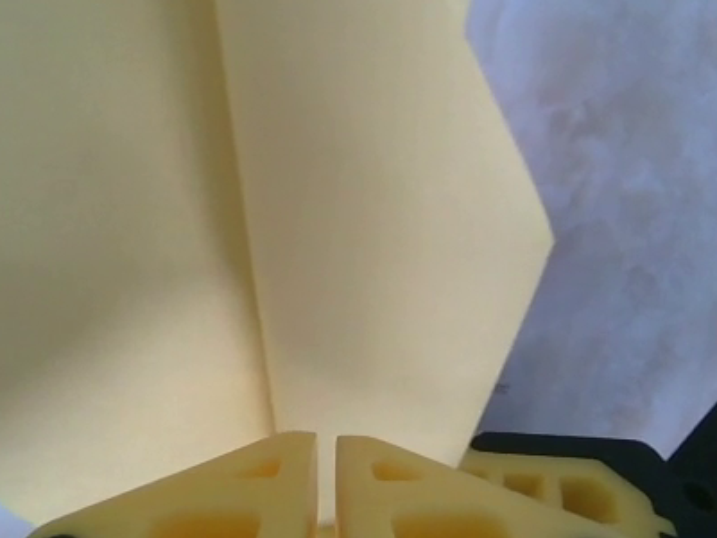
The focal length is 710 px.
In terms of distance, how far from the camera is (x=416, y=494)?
76 mm

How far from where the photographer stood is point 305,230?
0.122 m

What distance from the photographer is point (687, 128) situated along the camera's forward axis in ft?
0.691

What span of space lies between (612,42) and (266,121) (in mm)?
103

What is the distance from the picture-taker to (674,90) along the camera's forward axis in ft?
0.653

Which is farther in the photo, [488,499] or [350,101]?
[350,101]

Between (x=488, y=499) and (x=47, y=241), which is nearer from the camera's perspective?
(x=488, y=499)

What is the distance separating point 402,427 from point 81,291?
0.065 metres

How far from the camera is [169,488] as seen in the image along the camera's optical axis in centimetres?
7.5

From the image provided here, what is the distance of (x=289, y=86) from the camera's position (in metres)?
0.110

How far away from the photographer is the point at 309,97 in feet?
0.370

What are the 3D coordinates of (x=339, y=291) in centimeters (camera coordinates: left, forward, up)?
(0.3, 12.5, -0.4)

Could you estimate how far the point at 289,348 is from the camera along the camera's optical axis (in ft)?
0.421

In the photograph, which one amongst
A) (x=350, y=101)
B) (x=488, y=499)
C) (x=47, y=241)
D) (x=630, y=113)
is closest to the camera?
(x=488, y=499)

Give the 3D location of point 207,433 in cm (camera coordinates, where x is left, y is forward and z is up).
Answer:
(2.6, 12.4, -2.8)

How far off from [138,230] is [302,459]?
44 mm

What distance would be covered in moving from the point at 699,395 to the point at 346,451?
0.239m

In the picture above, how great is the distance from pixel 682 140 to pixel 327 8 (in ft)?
0.468

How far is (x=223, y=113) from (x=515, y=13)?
0.071 m

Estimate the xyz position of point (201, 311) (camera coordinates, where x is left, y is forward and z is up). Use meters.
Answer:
(0.026, 0.116, -0.007)

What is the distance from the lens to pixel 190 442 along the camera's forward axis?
123 mm

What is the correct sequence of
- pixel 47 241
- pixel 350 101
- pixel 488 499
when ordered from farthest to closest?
1. pixel 350 101
2. pixel 47 241
3. pixel 488 499

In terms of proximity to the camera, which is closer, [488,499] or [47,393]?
[488,499]
